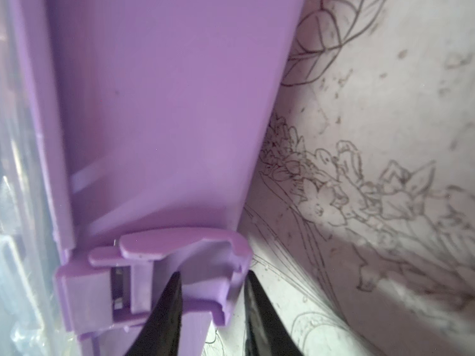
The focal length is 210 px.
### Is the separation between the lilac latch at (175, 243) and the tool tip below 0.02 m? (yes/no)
no

